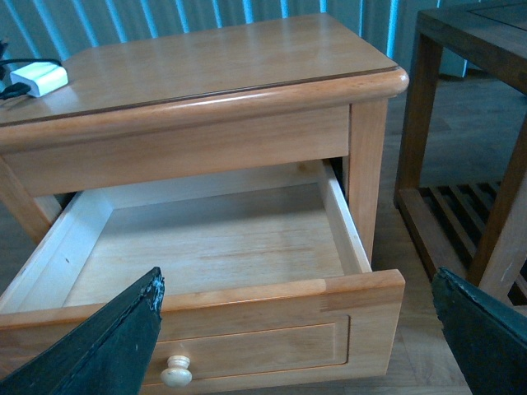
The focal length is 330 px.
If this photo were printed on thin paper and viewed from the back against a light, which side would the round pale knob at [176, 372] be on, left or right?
right
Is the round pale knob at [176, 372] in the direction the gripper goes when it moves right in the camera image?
no
